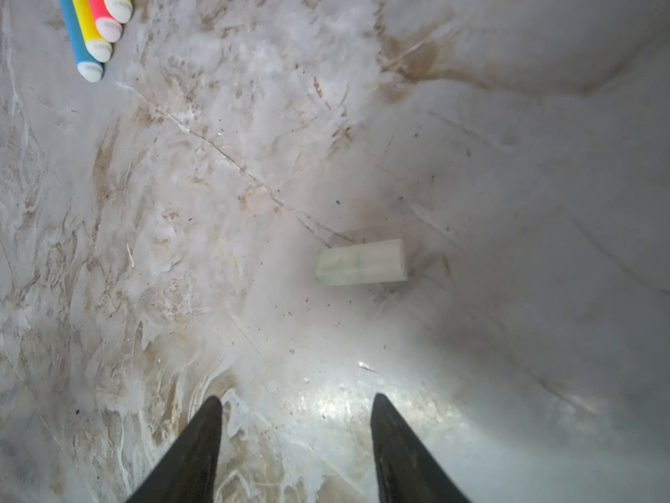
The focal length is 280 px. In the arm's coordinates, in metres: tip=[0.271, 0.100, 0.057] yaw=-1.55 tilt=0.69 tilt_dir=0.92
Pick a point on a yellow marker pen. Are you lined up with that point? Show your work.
Yellow marker pen: pixel (99, 47)
Spot straight below the gripper: (343, 359)
Offset right in the image ≈ -0.174 m
Offset up in the image ≈ 0.177 m
Image right, in the arm's axes = (cos(yaw), sin(yaw)) = (cos(-1.55), sin(-1.55)) = (0.021, -1.000)
Image up, in the arm's axes = (-sin(yaw), cos(yaw)) = (1.000, 0.021)
Move = offset right * image right + offset up * image up = -0.174 * (0.021, -1.000) + 0.177 * (1.000, 0.021) = (0.173, 0.178) m
New position = tip + move = (0.271, 0.100) + (0.173, 0.178) = (0.444, 0.278) m
Distance to move = sqrt(0.173^2 + 0.178^2) = 0.248 m
Lined up (within 0.02 m)? 0.248 >= 0.02, so no
